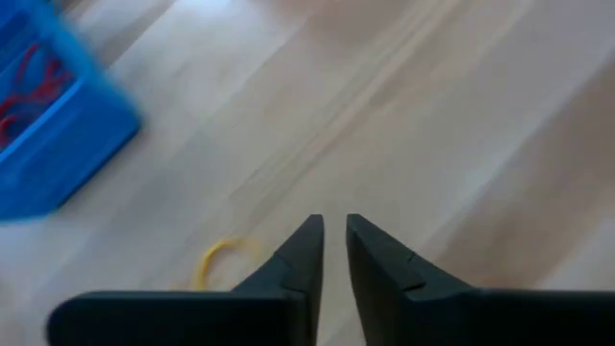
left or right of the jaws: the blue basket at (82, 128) Left.
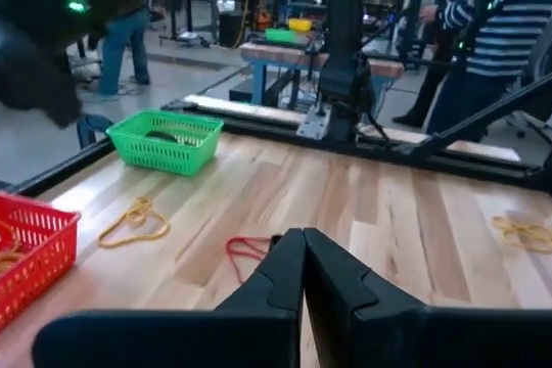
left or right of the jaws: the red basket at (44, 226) Left.
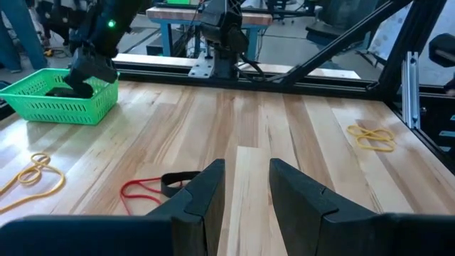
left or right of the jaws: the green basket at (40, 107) Left.
